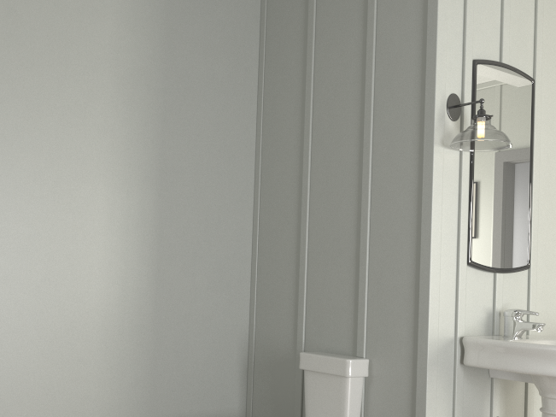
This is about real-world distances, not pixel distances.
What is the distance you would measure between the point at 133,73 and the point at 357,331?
1546 mm

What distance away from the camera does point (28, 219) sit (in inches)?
124

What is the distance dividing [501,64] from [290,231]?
119 cm

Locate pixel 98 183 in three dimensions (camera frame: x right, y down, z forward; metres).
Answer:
(-0.80, -0.11, 3.36)

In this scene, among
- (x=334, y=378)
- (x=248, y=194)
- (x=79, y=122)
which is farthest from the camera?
(x=248, y=194)

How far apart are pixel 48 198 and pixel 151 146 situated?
56cm

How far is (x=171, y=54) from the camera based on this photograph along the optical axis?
3627mm

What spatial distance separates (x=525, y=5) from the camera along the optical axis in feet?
11.1

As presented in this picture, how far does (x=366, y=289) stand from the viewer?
3.17 metres

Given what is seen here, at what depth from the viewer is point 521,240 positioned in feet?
10.7

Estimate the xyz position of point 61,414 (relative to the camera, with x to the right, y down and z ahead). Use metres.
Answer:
(-0.93, 0.88, 3.18)

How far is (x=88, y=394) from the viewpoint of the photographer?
3256 mm

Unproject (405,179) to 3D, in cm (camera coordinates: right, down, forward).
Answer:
(51, -11, 307)

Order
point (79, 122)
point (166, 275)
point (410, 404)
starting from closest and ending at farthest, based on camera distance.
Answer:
point (410, 404)
point (79, 122)
point (166, 275)

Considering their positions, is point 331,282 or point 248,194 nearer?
point 331,282

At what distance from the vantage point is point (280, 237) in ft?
12.1

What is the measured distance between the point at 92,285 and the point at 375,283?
1.24 m

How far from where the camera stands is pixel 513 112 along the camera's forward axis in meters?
3.27

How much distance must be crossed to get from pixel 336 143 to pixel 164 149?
32.0 inches

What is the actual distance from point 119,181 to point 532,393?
2058 millimetres

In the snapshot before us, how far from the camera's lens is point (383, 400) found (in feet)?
10.0

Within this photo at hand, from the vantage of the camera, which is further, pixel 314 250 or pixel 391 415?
pixel 314 250

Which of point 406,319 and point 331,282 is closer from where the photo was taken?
point 406,319
